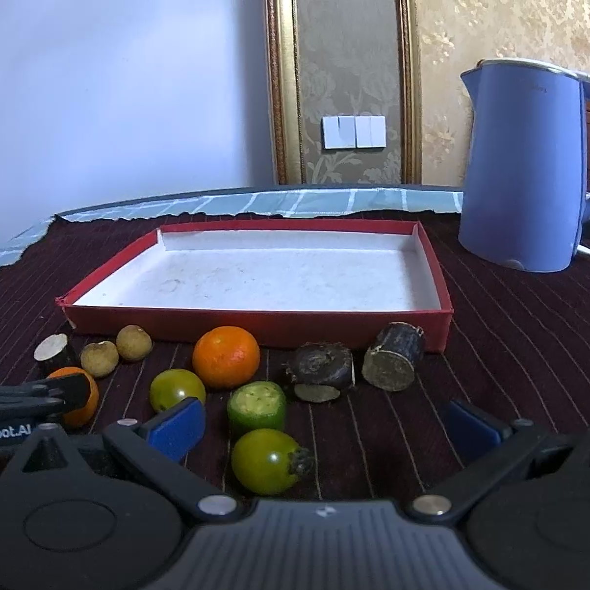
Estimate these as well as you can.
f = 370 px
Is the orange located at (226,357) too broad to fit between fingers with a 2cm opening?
yes
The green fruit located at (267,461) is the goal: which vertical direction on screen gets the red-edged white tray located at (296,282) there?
down
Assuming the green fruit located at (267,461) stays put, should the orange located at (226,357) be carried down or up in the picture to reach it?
down
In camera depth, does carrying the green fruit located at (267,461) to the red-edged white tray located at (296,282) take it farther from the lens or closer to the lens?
farther
